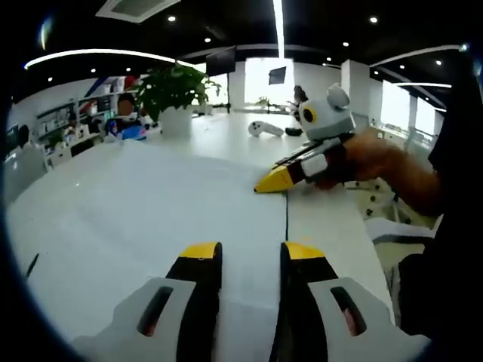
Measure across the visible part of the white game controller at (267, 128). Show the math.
Real size ≈ 12.0 cm
Edges: (248, 128), (280, 128)
Apparent size = 280 - 248 = 32 px
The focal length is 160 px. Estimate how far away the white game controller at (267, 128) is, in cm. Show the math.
Distance from the camera = focal length · real size / apparent size = 160 · 12.0 / 32 = 60.0 cm
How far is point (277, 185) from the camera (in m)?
0.208
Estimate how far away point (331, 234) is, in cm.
15.1
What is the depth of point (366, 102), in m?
3.453
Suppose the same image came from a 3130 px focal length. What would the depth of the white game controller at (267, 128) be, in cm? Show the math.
Distance from the camera = focal length · real size / apparent size = 3130 · 12.0 / 32 = 1173.8 cm
